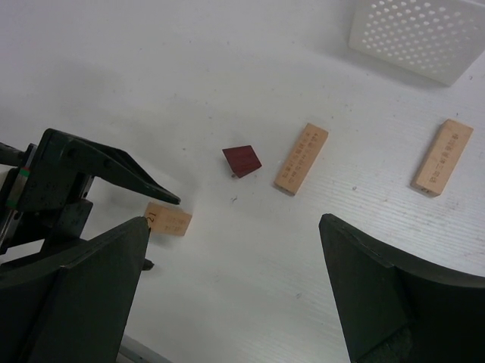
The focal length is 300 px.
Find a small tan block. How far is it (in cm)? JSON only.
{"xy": [167, 221], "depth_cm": 28.3}
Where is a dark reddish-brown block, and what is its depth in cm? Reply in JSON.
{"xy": [243, 160], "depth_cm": 32.4}
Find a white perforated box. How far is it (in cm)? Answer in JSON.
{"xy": [433, 38], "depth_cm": 26.8}
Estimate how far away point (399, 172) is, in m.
0.303
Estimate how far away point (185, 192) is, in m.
0.344
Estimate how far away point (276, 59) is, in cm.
35.7
